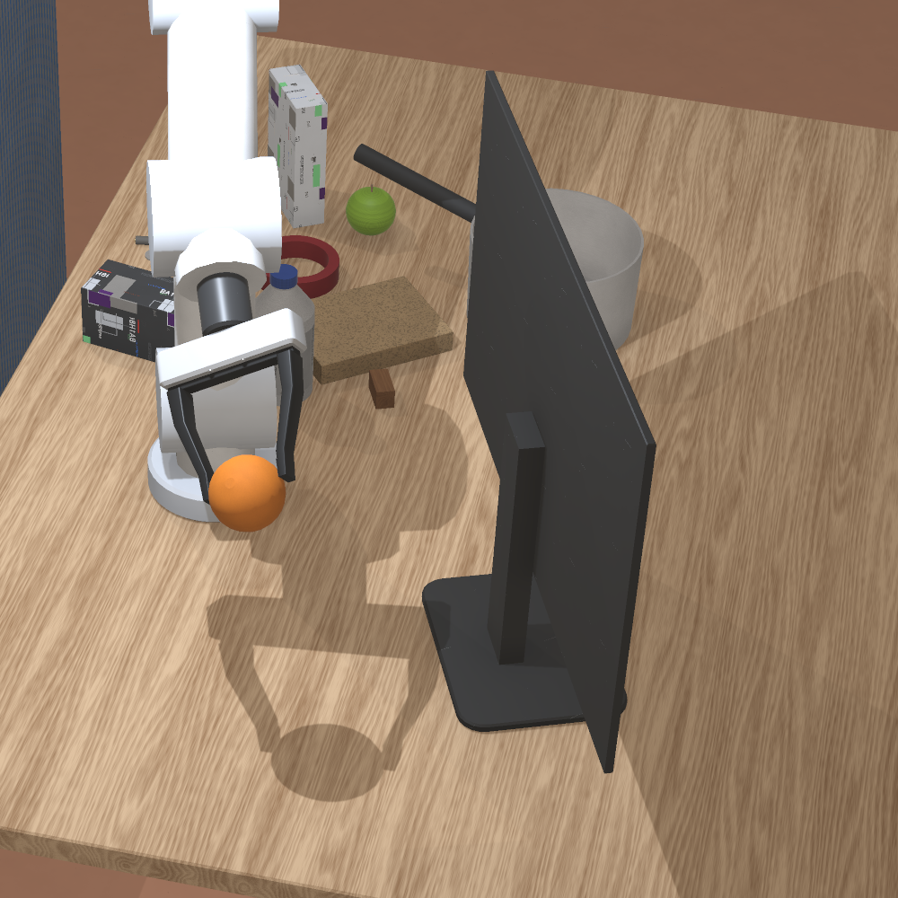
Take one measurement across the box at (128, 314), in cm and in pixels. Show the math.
Actual span ≈ 9.8 cm
Edges: (118, 351), (141, 268)
Apparent span = √((141 - 118)² + (351 - 268)²) = 86 px
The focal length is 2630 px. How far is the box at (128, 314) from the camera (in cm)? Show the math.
Depth = focal length × actual span / apparent span = 2630 × 9.8 / 86 = 299.7 cm
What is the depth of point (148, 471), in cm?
277.3
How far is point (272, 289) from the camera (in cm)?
285.1
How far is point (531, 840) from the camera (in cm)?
241.7
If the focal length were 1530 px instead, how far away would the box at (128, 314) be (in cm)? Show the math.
Depth = focal length × actual span / apparent span = 1530 × 9.8 / 86 = 174.3 cm
